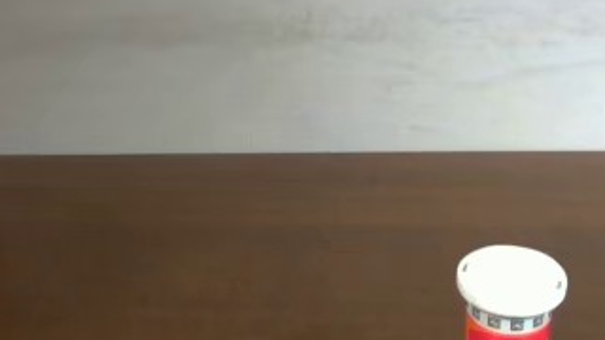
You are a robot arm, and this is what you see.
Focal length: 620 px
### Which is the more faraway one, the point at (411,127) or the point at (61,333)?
That's the point at (411,127).

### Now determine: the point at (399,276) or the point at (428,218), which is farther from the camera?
The point at (428,218), by depth.

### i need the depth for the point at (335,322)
Close to 0.391 meters.

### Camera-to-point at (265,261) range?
The camera is 0.471 meters from the point at (265,261).

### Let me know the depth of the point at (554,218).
The camera is 0.479 meters from the point at (554,218).

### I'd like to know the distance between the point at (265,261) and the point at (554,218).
0.234 meters

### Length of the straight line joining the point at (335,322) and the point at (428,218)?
They're about 0.151 meters apart.

